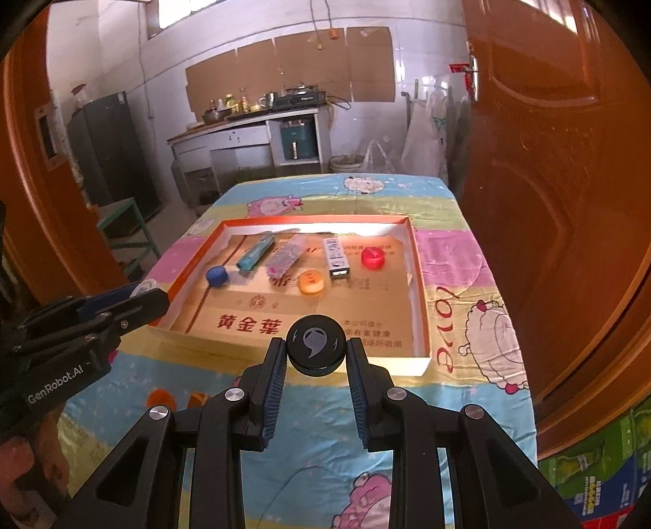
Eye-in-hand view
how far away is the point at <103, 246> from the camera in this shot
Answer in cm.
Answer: 28.5 cm or so.
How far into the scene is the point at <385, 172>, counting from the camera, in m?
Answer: Close to 1.246 m.
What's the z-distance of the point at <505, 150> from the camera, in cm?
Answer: About 56.5 cm from the camera.
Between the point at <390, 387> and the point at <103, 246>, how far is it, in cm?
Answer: They're about 42.2 cm apart.
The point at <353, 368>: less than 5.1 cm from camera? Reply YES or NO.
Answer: NO
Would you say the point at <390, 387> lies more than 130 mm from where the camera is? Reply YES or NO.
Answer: NO
